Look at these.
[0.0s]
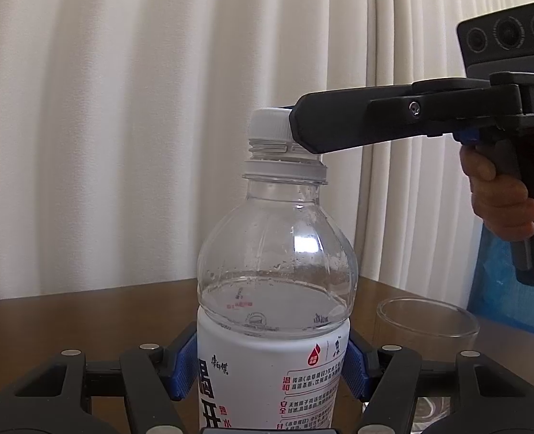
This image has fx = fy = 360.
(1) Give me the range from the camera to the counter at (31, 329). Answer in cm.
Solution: Approx. 32.0 centimetres
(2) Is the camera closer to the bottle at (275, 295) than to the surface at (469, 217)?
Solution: Yes
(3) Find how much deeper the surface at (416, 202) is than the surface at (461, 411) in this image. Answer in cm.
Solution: Approx. 81.0 centimetres
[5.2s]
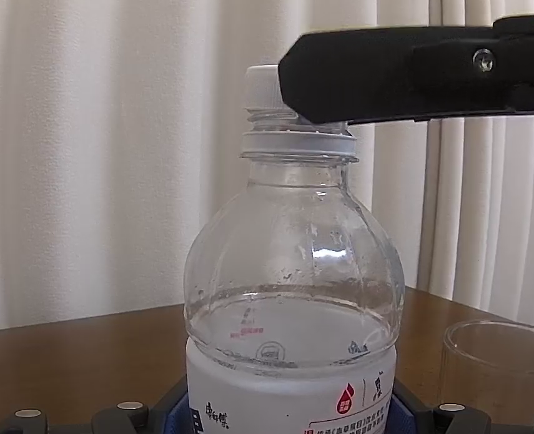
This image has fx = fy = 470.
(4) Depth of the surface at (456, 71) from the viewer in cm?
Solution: Approx. 8.9 centimetres
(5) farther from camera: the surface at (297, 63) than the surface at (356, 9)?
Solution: No
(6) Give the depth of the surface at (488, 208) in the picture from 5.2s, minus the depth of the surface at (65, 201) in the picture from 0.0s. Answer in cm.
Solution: 31.6 centimetres
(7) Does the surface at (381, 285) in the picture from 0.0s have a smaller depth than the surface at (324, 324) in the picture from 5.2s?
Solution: No
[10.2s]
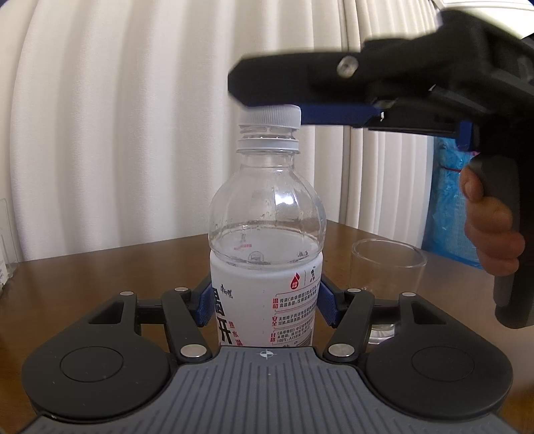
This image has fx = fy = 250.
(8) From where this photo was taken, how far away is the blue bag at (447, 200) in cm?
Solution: Approx. 110.9 centimetres
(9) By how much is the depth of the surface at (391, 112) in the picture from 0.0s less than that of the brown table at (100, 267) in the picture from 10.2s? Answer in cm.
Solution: 24.1 centimetres
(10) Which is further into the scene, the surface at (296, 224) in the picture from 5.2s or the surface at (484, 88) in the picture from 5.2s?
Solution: The surface at (296, 224) in the picture from 5.2s
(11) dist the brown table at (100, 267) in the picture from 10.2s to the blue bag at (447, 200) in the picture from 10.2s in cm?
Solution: Approx. 149.2 centimetres
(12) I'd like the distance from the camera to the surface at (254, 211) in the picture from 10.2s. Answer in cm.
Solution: Approx. 11.1 centimetres
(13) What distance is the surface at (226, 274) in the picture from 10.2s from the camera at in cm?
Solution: Approx. 11.9 centimetres
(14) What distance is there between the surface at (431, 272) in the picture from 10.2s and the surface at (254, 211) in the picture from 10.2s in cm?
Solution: Approx. 41.1 centimetres
